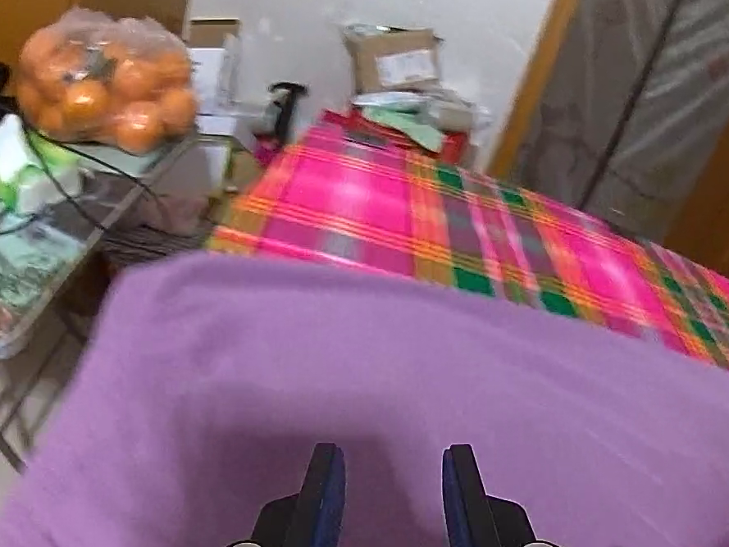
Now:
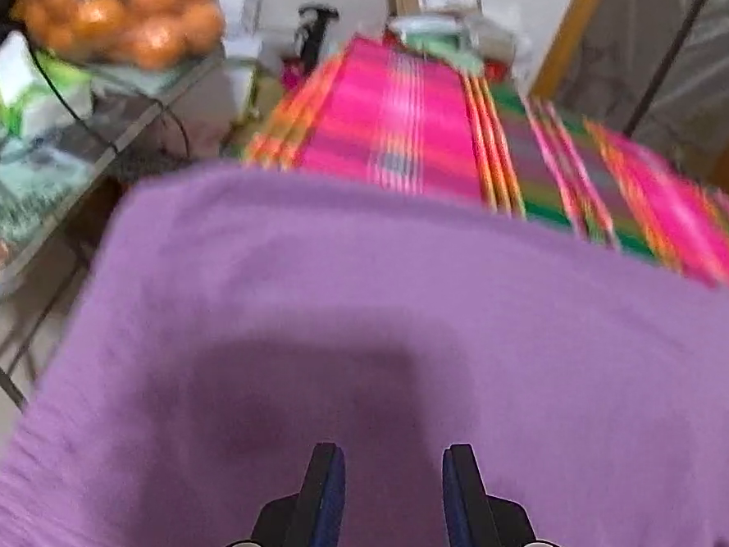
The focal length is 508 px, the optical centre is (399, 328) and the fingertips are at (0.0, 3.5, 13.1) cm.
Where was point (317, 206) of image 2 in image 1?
[273, 289]
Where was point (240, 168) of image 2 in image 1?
[208, 255]
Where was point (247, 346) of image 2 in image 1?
[226, 408]
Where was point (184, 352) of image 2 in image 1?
[169, 411]
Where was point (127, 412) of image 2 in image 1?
[124, 456]
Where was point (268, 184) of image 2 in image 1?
[232, 273]
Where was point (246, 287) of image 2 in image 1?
[217, 357]
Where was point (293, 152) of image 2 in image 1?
[253, 239]
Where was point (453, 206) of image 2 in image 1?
[399, 281]
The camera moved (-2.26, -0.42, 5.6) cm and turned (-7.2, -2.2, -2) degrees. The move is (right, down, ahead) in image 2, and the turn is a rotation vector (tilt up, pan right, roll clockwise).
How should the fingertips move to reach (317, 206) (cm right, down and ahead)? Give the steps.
In image 1: (273, 289)
Lens distortion: too large to triangulate
Depth by eye ~ 23.4 cm
Right of the camera ~ -3.9 cm
Down from the camera ~ -5.8 cm
Offset = (right, down, depth) - fingertips = (-3.9, -5.8, 23.4) - (0.0, 3.5, 13.1) = (-3.9, -9.3, 10.3) cm
Between the fingers? no
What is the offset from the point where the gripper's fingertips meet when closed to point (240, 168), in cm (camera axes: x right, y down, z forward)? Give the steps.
In image 1: (208, 255)
Lens distortion: too large to triangulate
Depth by eye ~ 22.5 cm
Right of the camera ~ -7.5 cm
Down from the camera ~ -7.6 cm
Offset = (right, down, depth) - fingertips = (-7.5, -7.6, 22.5) - (0.0, 3.5, 13.1) = (-7.5, -11.1, 9.4) cm
Between the fingers? no
